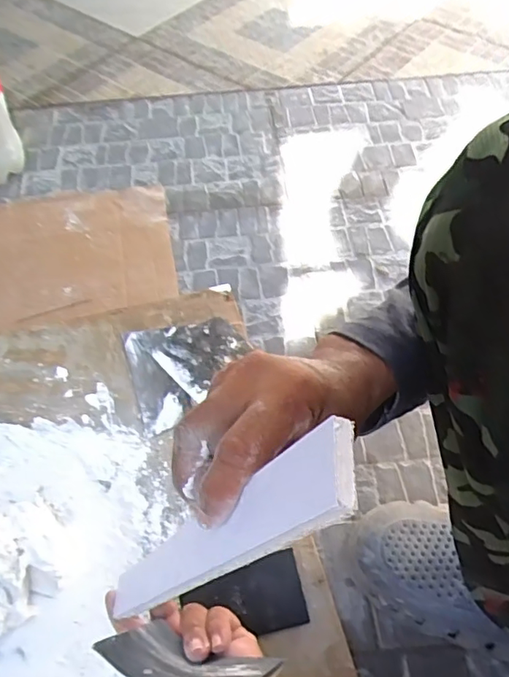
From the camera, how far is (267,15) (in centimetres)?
120.1

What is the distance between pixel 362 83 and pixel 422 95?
112 millimetres

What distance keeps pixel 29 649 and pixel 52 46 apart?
106.5 cm

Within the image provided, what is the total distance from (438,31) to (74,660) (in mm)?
1260

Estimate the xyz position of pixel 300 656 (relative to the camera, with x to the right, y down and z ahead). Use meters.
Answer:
(0.042, 0.291, 0.484)

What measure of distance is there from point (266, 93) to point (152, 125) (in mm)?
219

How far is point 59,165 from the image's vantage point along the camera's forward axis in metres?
0.895

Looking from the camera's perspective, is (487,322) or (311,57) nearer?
(487,322)

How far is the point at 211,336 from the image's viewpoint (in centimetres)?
67.5

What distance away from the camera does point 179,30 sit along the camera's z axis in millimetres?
1148

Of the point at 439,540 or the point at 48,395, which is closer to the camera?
the point at 439,540

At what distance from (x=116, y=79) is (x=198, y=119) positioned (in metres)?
0.199

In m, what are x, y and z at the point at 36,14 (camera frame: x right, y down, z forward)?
(-0.454, -0.673, 1.153)

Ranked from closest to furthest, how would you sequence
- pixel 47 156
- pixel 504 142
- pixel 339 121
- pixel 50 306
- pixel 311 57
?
pixel 504 142
pixel 50 306
pixel 47 156
pixel 339 121
pixel 311 57

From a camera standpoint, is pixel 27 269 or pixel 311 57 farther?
pixel 311 57

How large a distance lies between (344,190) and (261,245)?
172 mm

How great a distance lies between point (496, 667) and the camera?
483 millimetres

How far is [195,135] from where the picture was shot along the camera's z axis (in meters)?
0.948

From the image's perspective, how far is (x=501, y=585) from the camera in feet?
1.409

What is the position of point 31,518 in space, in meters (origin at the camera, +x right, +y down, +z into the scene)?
(-0.222, 0.180, 0.525)

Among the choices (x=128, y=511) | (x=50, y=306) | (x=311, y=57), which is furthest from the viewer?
(x=311, y=57)

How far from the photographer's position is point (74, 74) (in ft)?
3.412

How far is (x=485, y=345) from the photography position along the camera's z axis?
24.5 centimetres
